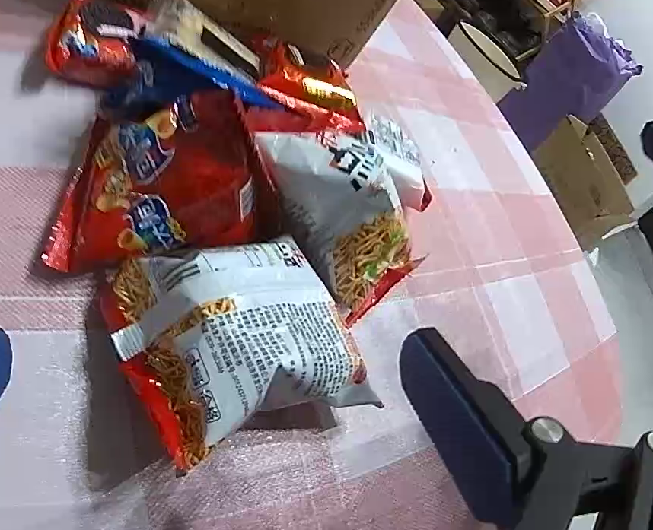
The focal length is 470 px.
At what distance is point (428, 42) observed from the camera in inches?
21.76

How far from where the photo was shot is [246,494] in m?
0.20

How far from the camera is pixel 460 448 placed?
9.0cm

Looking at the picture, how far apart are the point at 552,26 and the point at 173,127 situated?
6.288 ft

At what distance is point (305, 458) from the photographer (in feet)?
0.72

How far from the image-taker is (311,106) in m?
0.28

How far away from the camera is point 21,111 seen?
0.687ft

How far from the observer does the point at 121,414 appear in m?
0.18

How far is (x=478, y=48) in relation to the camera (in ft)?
4.00

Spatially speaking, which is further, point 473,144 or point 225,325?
point 473,144

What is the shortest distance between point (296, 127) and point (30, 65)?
0.557 feet

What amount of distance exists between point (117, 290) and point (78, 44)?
0.506ft

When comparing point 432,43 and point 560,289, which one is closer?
point 560,289

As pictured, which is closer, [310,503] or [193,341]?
[193,341]

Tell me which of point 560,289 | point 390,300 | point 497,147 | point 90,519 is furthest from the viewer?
point 497,147

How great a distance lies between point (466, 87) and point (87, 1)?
45.1 centimetres

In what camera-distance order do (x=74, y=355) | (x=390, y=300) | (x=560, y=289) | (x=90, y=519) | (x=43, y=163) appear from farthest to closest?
1. (x=560, y=289)
2. (x=390, y=300)
3. (x=43, y=163)
4. (x=74, y=355)
5. (x=90, y=519)

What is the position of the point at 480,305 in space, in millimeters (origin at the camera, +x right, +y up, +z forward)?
(119, -33, 346)

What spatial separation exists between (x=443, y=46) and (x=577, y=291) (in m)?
0.36

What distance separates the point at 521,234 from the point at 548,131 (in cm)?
137.3

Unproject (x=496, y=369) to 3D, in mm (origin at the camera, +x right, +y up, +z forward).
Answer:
(127, -77, 322)

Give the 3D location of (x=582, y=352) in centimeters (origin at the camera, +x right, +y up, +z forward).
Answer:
(25.8, -9.3, 41.1)

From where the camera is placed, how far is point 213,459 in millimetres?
195
